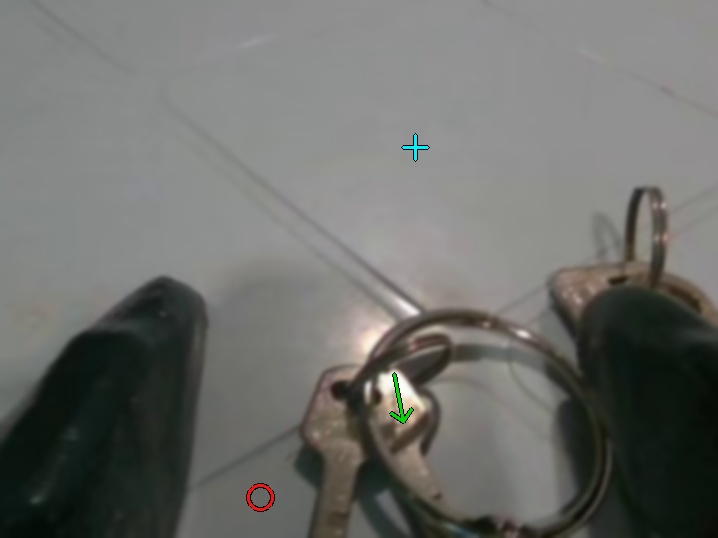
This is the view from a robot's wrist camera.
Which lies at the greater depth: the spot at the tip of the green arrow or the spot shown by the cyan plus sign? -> The spot shown by the cyan plus sign.
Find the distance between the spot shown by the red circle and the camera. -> Around 90 mm.
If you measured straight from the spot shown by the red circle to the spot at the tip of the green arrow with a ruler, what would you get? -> Around 23 mm.
